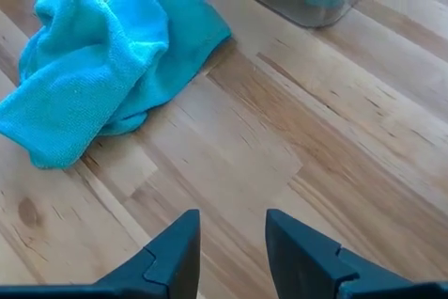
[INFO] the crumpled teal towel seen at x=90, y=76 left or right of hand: left
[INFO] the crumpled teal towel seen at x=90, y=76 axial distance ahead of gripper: 15.4 centimeters
